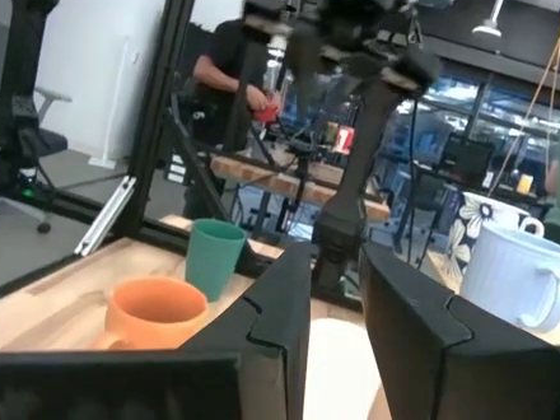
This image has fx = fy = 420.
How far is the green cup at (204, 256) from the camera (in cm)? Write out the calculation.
True size ≈ 6.9 cm
Edges: (188, 251), (235, 267)
Size in pixels = sqrt((235 - 188)^2 + (267 - 251)^2) = 50 px
Depth = focal length * true size / size in pixels = 420 * 6.9 / 50 = 58.0 cm
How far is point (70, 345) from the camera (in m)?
0.423
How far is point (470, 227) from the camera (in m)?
0.503
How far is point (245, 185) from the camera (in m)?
1.789
